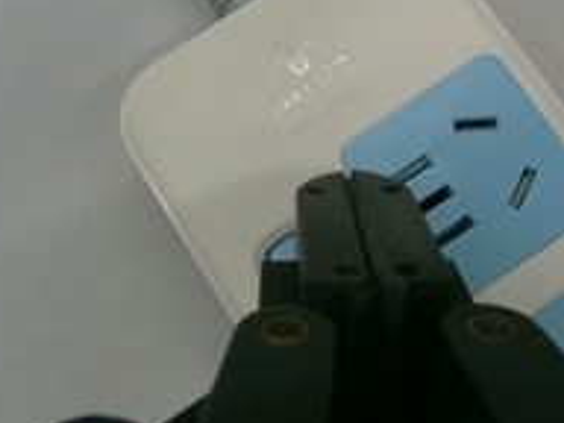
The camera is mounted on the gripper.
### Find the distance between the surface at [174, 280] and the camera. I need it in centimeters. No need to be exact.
approx. 14 cm

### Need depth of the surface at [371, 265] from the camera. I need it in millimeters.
approx. 79 mm

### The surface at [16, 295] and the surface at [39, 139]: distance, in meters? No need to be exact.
approx. 0.04 m

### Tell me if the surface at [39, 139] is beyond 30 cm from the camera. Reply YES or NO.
NO

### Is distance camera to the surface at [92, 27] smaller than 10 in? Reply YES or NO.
YES

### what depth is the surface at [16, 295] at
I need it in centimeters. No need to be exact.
approx. 15 cm

